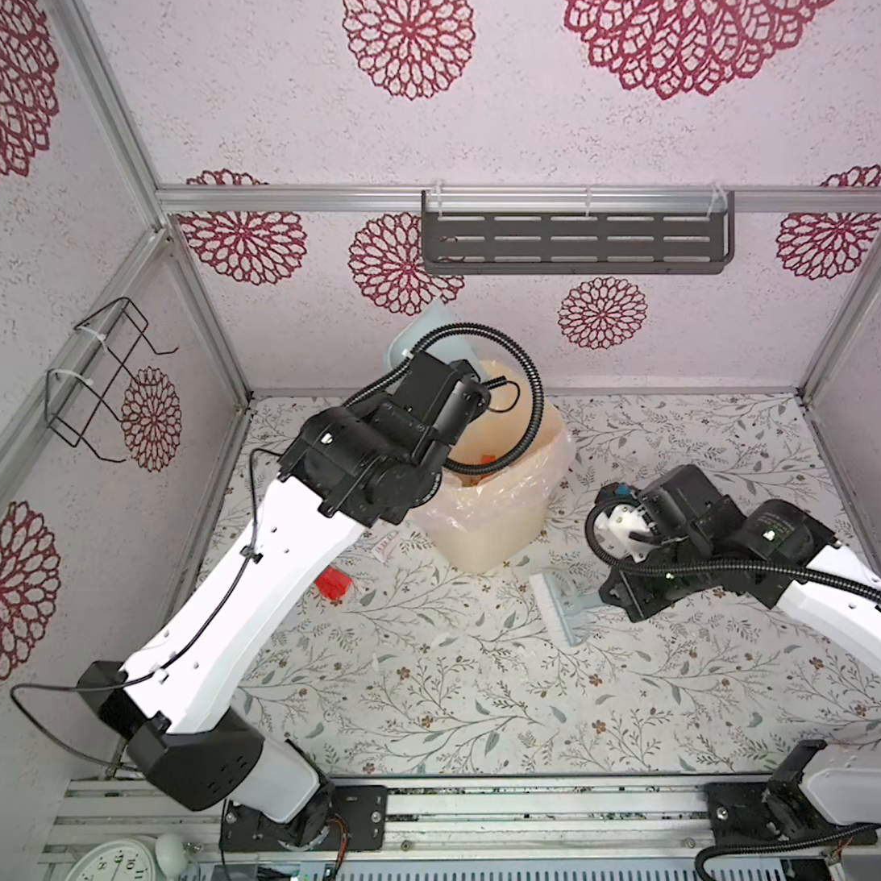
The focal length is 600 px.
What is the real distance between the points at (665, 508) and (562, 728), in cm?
41.7
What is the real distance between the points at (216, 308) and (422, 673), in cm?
75.3
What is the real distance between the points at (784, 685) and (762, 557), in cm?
49.2
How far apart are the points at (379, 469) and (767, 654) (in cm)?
73.5
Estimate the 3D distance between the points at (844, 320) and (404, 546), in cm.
91.2
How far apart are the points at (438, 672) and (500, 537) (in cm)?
24.0
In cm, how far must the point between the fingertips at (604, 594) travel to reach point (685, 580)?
15.8
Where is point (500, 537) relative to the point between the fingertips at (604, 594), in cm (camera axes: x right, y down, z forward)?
-13.0, -6.1, 6.7
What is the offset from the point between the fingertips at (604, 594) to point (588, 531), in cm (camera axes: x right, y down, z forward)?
-4.0, -9.6, -13.3
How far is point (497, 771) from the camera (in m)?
0.80
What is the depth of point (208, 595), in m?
0.41
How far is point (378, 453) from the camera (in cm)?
42.5
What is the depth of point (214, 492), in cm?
113.8
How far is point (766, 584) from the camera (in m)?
0.51
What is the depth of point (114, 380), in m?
0.80
